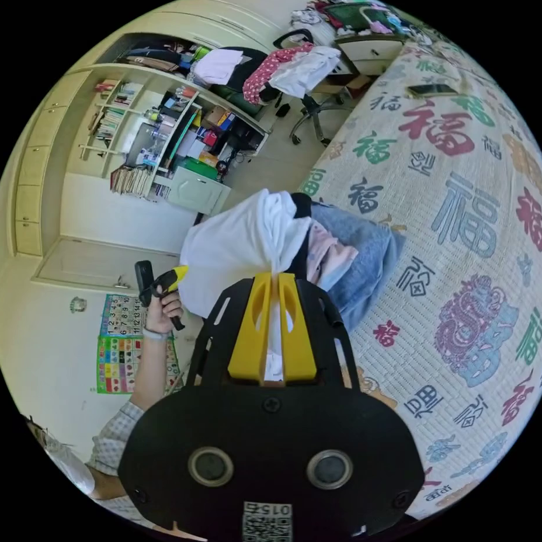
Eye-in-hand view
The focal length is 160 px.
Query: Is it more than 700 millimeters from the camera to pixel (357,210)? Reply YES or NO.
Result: NO
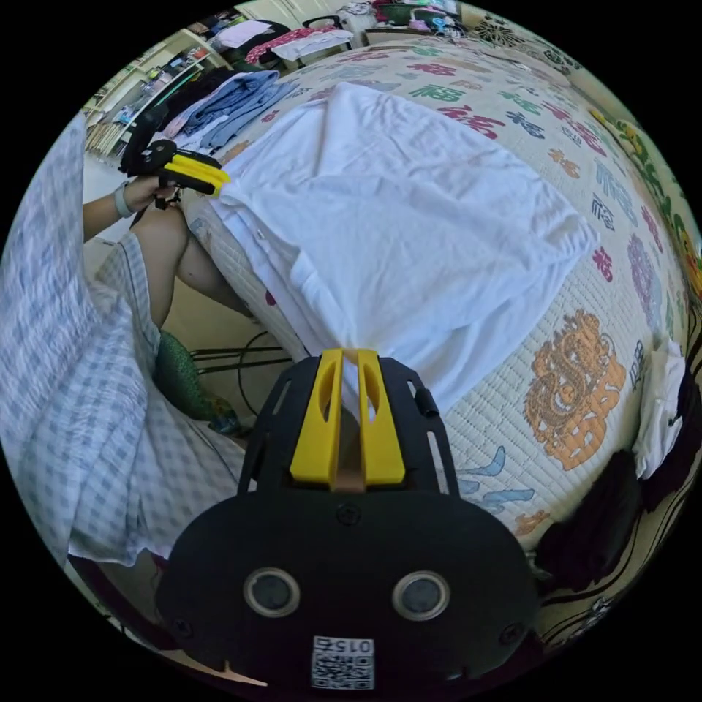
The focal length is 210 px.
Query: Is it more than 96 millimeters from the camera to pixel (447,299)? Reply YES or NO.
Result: YES
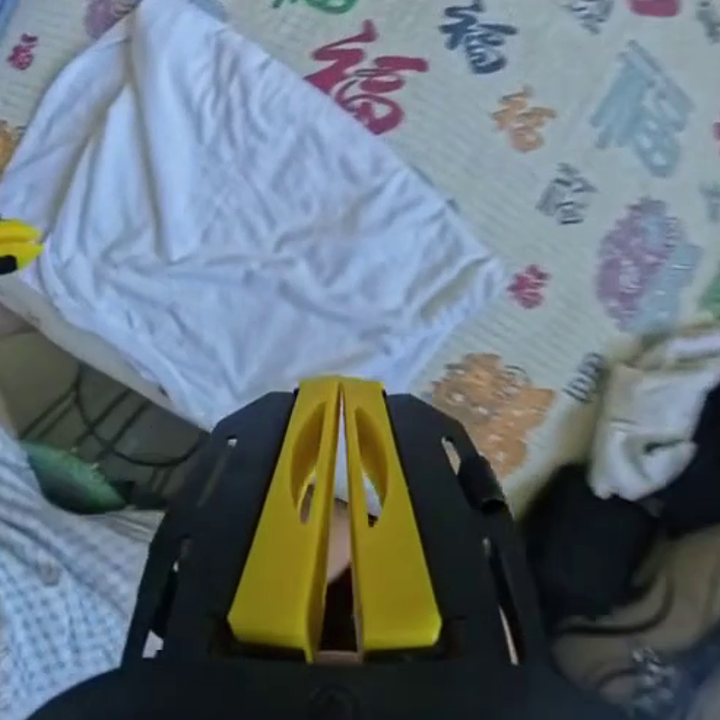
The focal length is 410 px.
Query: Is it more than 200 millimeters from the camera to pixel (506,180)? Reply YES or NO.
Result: YES
